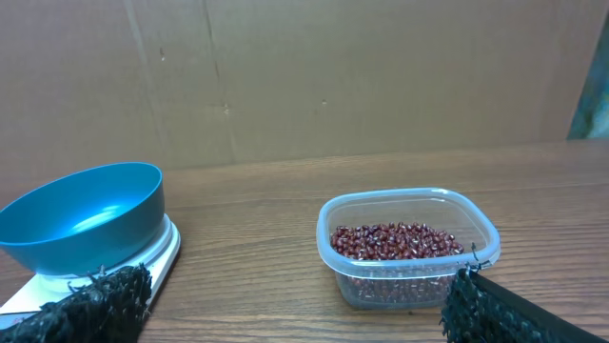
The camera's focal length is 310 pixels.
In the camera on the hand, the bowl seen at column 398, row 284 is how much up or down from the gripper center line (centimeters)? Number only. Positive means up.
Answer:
-12.7
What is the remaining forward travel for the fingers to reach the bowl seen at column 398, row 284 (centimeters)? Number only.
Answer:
12.8
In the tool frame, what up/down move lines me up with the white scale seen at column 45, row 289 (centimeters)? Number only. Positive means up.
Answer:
-18.2
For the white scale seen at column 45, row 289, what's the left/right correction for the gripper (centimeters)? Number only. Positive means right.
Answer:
-27.8
